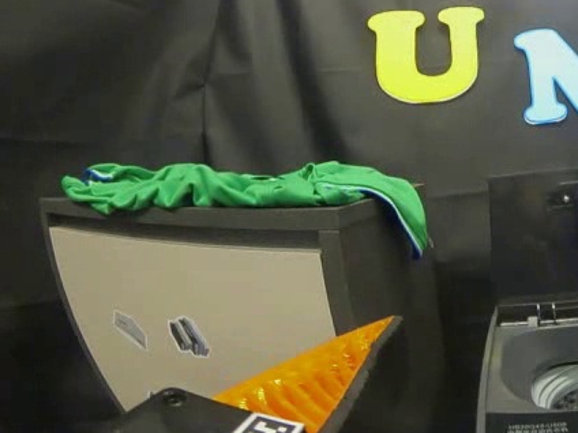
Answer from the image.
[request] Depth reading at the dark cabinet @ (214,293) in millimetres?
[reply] The dark cabinet @ (214,293) sits about 347 mm away.
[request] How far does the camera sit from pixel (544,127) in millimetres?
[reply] Its depth is about 944 mm.
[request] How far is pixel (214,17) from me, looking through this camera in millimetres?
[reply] It's 1231 mm away.
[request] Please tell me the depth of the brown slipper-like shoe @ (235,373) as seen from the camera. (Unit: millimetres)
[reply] No brown slipper-like shoe in view, so I can't say.
